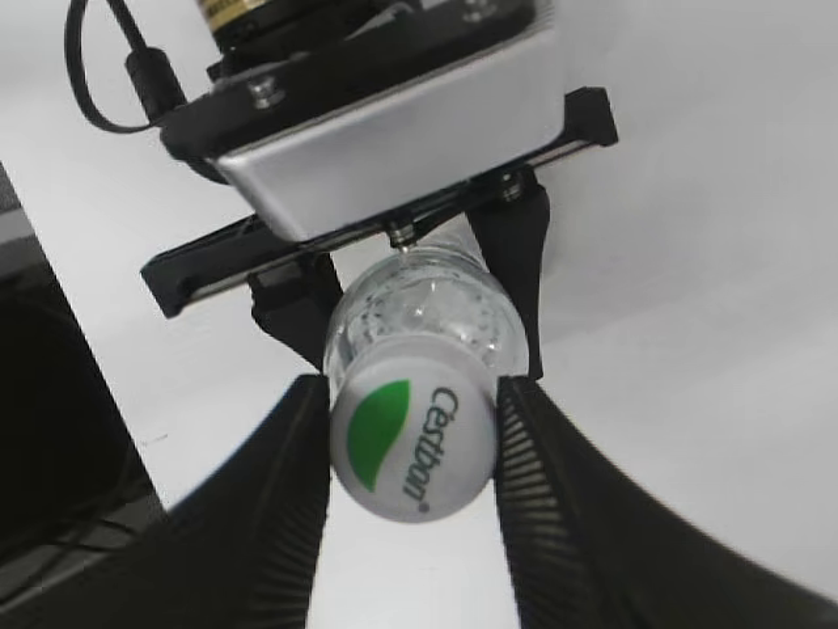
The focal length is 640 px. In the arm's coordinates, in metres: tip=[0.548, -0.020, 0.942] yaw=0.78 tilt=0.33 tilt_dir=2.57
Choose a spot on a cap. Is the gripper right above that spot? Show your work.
Cap: at (413, 450)
Where the gripper would land: (416, 425)
Gap right in the image ≈ 0.001 m
Gap up in the image ≈ 0.001 m
Image right, in the arm's axes = (cos(yaw), sin(yaw)) = (cos(0.78), sin(0.78)) = (0.711, 0.703)
Image up, in the arm's axes = (-sin(yaw), cos(yaw)) = (-0.703, 0.711)
Move = gap right · image right + gap up · image up = 0.001 · (0.711, 0.703) + 0.001 · (-0.703, 0.711) = (0.000, 0.001) m
Goal = tip + move = (0.548, -0.020) + (0.000, 0.001) = (0.548, -0.019) m
Length of the move = √(0.000² + 0.001²) = 0.001 m
Lined up (within 0.02 m)? 0.001 < 0.02, so yes
